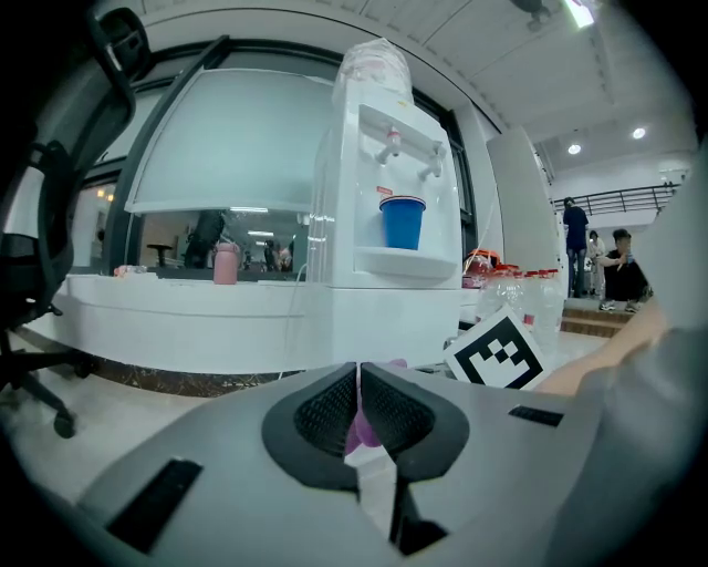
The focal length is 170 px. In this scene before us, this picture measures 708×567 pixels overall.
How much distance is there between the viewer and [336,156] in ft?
0.761

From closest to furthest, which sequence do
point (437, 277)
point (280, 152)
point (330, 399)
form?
point (330, 399) < point (437, 277) < point (280, 152)

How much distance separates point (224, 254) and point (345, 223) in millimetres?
476

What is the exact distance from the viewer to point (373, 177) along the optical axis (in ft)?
0.889

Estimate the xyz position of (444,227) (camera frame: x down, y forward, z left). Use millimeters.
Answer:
(-122, 339, -197)

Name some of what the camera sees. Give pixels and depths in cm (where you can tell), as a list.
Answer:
- white counter (178, 316)
- dispenser (387, 256): 22.3 cm

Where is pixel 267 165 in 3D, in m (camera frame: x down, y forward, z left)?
(-0.635, 0.738, 0.483)

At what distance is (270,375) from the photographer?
0.474 meters

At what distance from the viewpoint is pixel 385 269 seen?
0.779 feet

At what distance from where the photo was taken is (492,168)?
1.085m

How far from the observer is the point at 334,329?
21.8cm

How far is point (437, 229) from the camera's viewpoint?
335 mm

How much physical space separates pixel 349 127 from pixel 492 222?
60.37 inches

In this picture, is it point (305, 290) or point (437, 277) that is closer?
point (437, 277)

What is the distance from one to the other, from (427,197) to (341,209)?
22.6 cm

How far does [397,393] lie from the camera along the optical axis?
0.234ft

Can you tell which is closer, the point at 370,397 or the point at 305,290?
the point at 370,397

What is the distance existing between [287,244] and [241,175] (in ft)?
1.484
